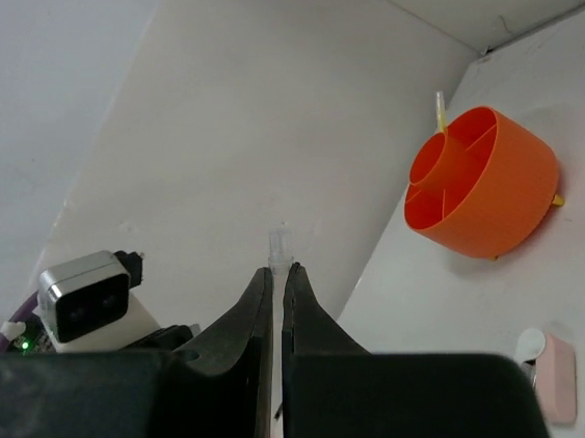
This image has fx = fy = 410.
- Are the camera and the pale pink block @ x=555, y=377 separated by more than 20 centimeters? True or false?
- true
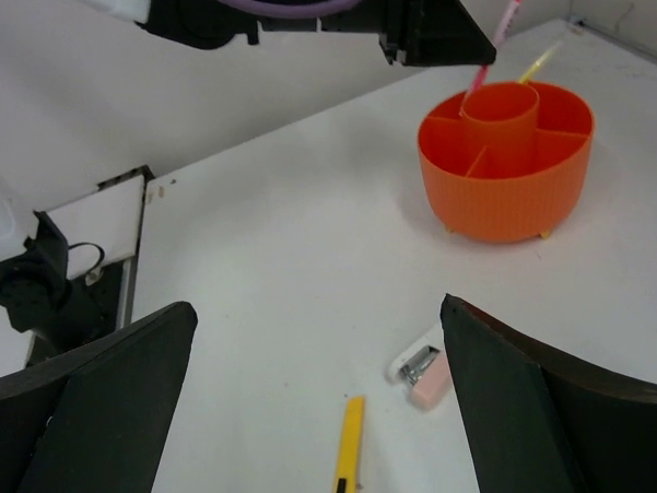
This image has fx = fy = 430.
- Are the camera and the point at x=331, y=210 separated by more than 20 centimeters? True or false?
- true
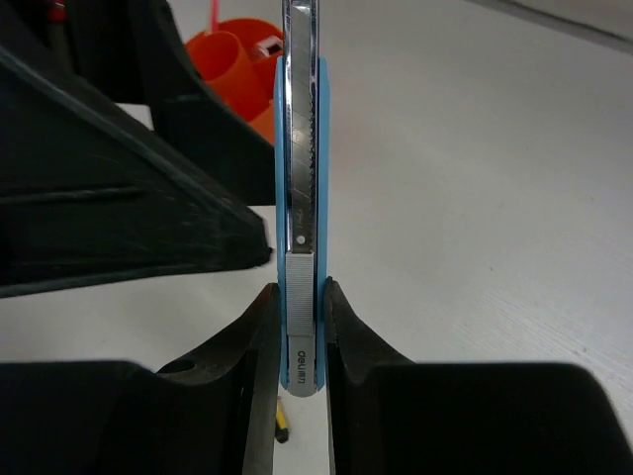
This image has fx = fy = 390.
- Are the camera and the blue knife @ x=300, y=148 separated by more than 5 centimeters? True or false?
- true
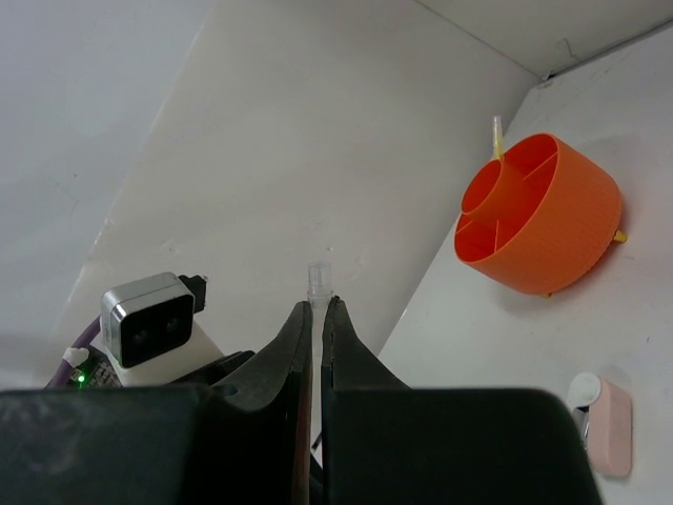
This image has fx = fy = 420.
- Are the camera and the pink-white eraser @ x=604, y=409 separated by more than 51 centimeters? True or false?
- false
